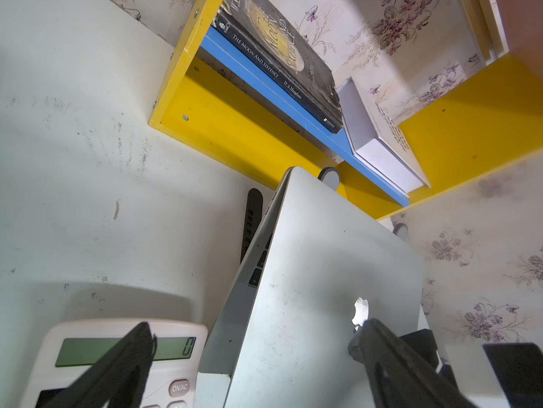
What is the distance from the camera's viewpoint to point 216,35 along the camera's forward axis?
0.238 metres

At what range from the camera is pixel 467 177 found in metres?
0.446

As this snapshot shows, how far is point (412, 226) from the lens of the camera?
0.882 metres

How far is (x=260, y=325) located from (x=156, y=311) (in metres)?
0.130

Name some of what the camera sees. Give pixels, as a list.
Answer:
- laptop [237,311]

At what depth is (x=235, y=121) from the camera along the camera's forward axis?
42.6 cm

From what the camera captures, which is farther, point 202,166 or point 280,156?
point 280,156

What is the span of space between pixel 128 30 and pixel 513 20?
2.037ft

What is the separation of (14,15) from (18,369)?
34.9 centimetres

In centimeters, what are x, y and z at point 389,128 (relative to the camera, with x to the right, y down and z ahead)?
(23.2, -14.0, 46.4)

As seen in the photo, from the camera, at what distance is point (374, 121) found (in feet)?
1.284

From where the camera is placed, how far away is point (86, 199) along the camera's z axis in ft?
0.733

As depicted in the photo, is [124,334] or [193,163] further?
[193,163]

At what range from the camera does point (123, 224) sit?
238mm

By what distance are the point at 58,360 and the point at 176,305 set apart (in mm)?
103

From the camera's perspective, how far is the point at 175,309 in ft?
0.790

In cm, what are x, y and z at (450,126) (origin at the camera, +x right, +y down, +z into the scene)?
(37.3, -15.1, 49.7)

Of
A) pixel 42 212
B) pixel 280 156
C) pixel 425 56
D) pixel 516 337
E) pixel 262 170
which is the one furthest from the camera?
pixel 516 337
